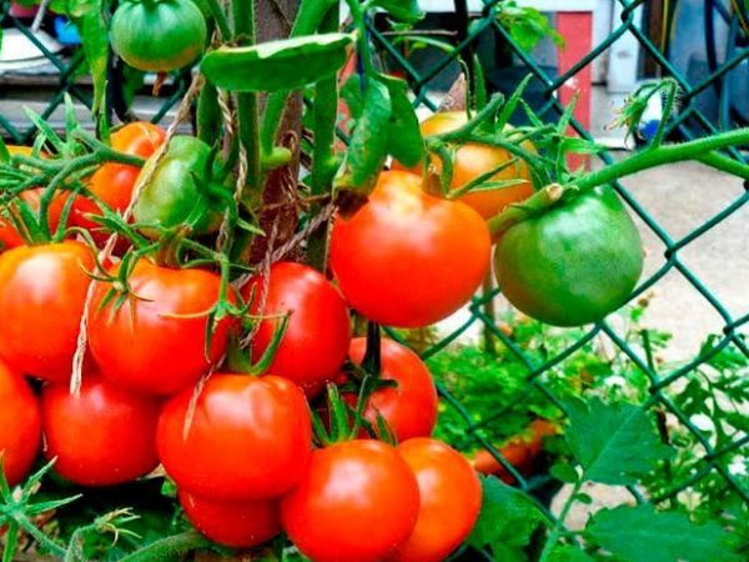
how wide would u say the green tomato near x=572, y=260 is
A: 3.4 cm B: 13.4 cm C: 6.8 cm
=> C
What distance separates the yellow-orange tomato near x=473, y=167 from the camera?
A: 76.4 cm B: 51.9 cm
=> A
How long is the yellow-orange tomato near x=473, y=167 from one end to the other?
A: 5.8 cm B: 3.5 cm
=> A
Estimate depth: the green tomato near x=572, y=260.
A: 10.8 cm B: 39.3 cm C: 75.2 cm D: 20.6 cm
=> C
